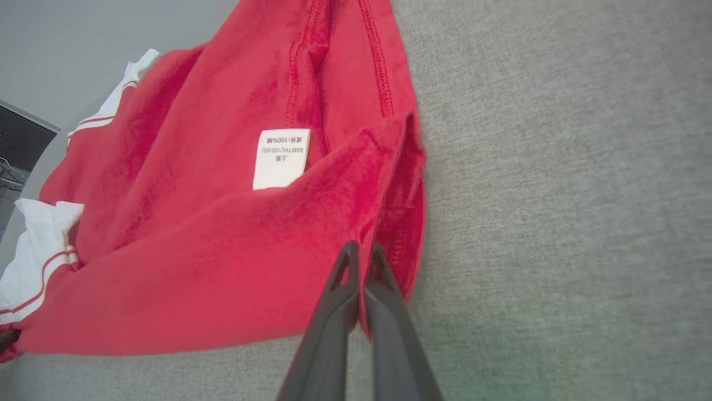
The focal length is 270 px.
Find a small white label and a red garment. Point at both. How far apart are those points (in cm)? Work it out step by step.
Small white label: pixel (282, 159), depth ≈ 12.8 cm
Red garment: pixel (184, 261), depth ≈ 14.2 cm
Difference across the image ≈ 7.4 cm
Depth difference = 14.2 - 12.8 = 1.4 cm
Distance = √(difference across the image² + depth difference²) = √(7.4² + 1.4²) = 7.5 cm
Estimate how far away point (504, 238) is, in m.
0.099
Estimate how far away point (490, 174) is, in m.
0.106
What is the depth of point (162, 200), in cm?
17.9
